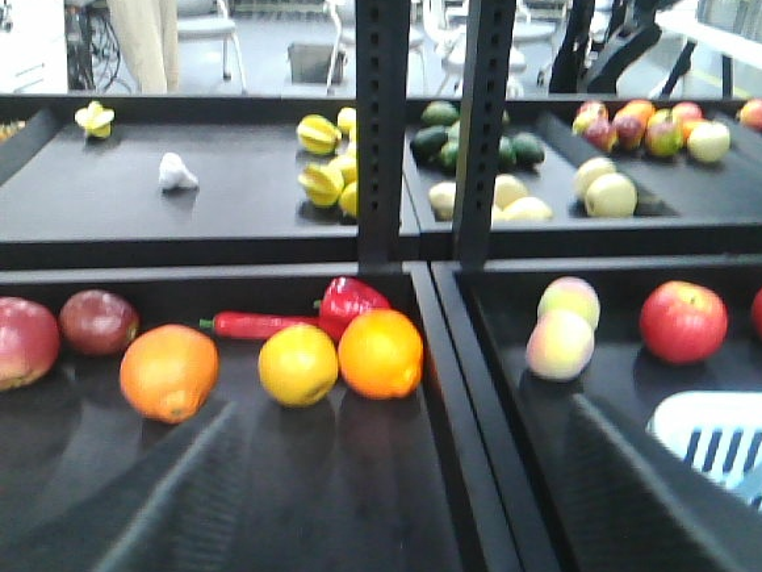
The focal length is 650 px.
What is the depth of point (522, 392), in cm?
74.6
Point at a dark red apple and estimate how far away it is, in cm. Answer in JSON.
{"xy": [100, 322], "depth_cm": 73.5}
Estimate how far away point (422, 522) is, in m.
0.583
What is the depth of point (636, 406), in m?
0.730
